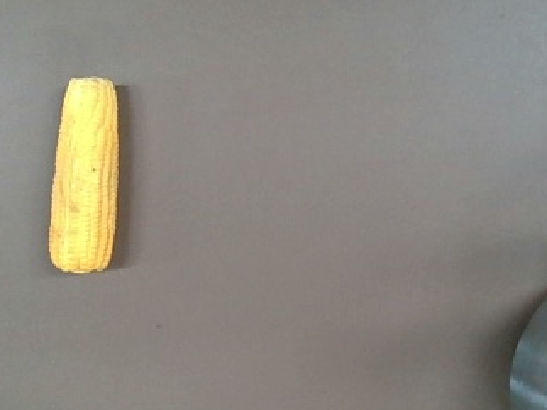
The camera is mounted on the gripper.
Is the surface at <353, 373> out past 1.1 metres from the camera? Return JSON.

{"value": false}

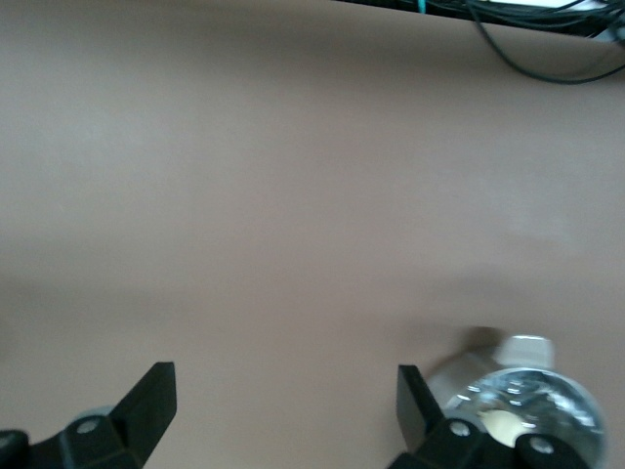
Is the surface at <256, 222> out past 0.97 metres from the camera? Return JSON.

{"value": false}

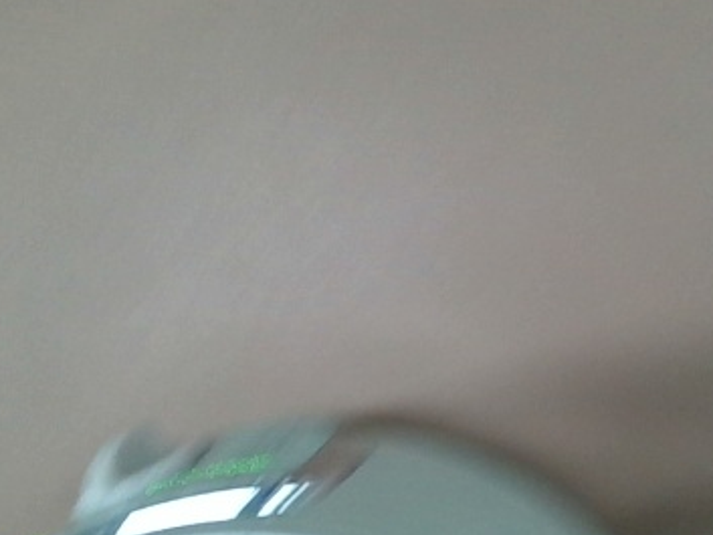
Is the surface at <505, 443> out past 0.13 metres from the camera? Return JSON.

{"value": true}

